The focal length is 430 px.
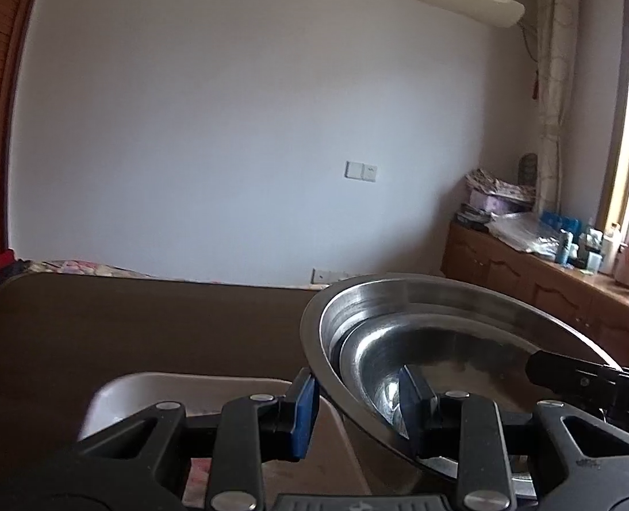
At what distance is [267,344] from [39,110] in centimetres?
206.8

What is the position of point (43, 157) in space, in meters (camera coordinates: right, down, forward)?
(-1.366, -0.501, 1.805)

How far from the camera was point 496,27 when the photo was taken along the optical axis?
1979mm

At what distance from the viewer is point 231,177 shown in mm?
2023

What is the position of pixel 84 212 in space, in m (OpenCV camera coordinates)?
(-1.158, -0.227, 1.927)

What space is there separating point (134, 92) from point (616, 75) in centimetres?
225.9

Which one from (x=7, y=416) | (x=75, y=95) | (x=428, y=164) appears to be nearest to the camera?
(x=7, y=416)

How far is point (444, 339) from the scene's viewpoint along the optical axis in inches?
8.69

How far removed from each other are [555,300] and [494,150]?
3.488 feet

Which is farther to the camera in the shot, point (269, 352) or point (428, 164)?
point (428, 164)

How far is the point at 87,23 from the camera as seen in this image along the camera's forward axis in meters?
1.66

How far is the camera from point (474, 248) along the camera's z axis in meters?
2.02

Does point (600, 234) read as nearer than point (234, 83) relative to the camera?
Yes

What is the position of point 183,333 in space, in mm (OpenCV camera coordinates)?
(-122, 70, 381)

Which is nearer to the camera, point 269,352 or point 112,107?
point 269,352

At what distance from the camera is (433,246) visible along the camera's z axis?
7.503ft

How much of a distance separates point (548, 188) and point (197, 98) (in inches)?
68.61

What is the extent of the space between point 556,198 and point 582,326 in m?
0.83

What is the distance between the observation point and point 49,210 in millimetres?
1882

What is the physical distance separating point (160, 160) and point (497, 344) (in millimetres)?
1980

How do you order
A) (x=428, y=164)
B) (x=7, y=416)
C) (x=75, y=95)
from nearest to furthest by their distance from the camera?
(x=7, y=416) → (x=75, y=95) → (x=428, y=164)

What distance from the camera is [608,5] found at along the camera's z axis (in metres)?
1.49

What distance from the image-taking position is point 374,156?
6.914 ft
